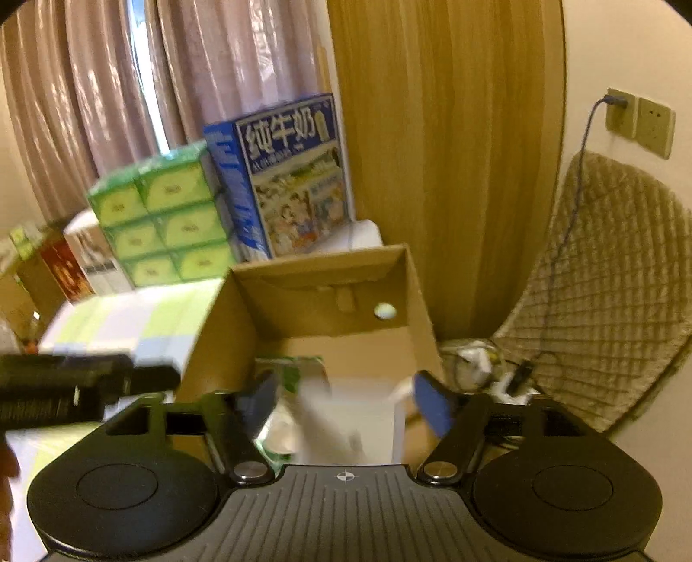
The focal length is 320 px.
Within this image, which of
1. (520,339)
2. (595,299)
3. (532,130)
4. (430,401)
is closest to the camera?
(430,401)

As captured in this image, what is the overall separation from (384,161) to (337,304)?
34.8cm

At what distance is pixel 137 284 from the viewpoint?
592 mm

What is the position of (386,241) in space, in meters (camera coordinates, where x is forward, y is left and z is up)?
(0.706, -0.094, 0.129)

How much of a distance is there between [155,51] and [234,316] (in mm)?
1392

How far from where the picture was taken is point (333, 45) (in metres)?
0.441

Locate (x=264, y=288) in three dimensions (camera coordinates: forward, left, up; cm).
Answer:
(38.3, 9.6, 1.3)

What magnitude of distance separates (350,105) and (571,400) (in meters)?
0.725

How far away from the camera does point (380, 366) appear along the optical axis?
390mm

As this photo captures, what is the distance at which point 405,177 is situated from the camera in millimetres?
614

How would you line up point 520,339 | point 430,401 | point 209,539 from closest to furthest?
point 209,539 → point 430,401 → point 520,339

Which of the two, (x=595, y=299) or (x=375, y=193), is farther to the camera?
(x=375, y=193)

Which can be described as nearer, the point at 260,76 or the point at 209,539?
the point at 209,539

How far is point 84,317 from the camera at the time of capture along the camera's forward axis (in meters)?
0.556

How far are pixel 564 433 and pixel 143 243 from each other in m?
0.651

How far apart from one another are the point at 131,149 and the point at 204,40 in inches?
24.58

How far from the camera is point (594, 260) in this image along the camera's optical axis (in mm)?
473

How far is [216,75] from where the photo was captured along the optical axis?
1058 millimetres

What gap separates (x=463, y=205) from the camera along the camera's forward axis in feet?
2.173

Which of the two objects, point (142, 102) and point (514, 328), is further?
point (142, 102)

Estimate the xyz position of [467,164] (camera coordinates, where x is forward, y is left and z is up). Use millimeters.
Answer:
(600, -256, 282)

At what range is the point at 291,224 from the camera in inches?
21.67

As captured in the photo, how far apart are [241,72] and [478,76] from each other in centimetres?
105.3
